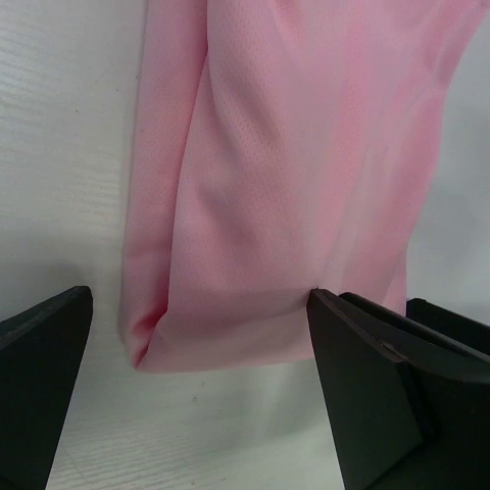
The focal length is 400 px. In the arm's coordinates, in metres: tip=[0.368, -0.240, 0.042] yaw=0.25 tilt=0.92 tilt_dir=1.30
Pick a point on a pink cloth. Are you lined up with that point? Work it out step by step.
Pink cloth: pixel (289, 125)
Where the gripper would land if lowered vertically: (198, 296)
Offset right in the picture ≈ 0.016 m
Offset up in the picture ≈ 0.060 m
Picture right, in the arm's axes = (cos(yaw), sin(yaw)) = (cos(0.25), sin(0.25)) = (0.969, 0.247)
Picture up, in the arm's axes = (-sin(yaw), cos(yaw)) = (-0.247, 0.969)
Move = offset right · picture right + offset up · picture up = 0.016 · (0.969, 0.247) + 0.060 · (-0.247, 0.969) = (0.001, 0.062) m
Target = tip + move = (0.368, -0.240) + (0.001, 0.062) = (0.369, -0.178) m
Distance to move = √(0.001² + 0.062²) = 0.062 m
Lined up (within 0.02 m)? 0.062 ≥ 0.02, so no
